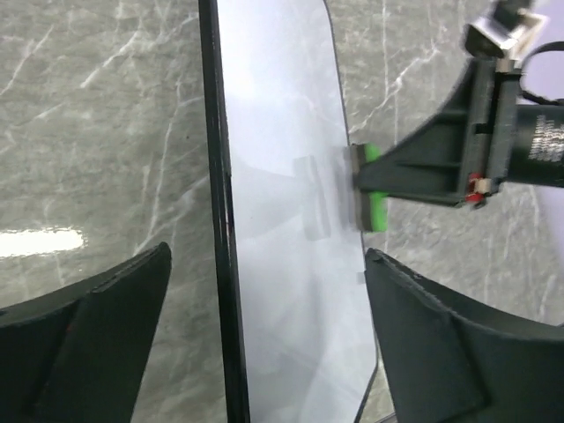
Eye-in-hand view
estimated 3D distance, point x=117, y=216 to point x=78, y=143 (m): 0.07
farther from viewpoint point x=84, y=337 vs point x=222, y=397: point x=222, y=397
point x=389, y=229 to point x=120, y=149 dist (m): 0.33
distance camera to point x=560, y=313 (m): 0.63
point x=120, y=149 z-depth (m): 0.30
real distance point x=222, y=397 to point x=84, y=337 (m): 0.25
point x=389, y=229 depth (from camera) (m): 0.45
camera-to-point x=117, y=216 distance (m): 0.29
